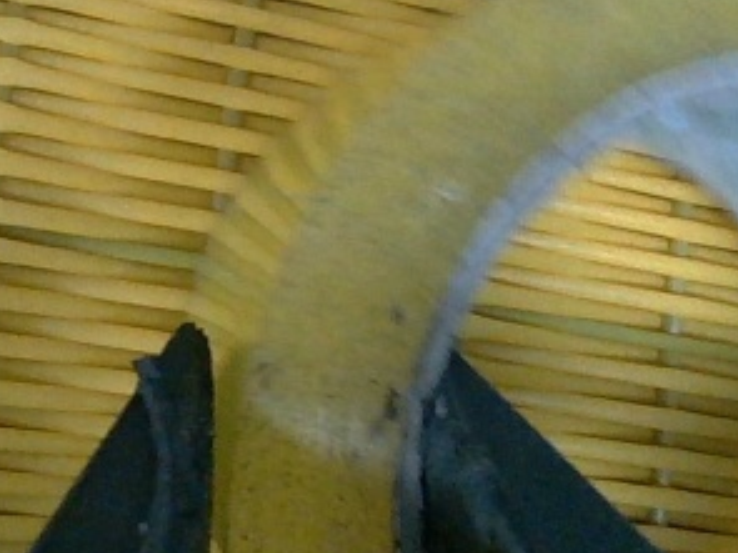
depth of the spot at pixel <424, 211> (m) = 0.086
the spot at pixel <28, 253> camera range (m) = 0.122
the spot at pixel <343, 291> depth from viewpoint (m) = 0.085
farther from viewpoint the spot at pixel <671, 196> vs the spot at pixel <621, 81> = spot at pixel <671, 196>
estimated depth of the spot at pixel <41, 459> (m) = 0.125
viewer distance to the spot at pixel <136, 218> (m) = 0.128
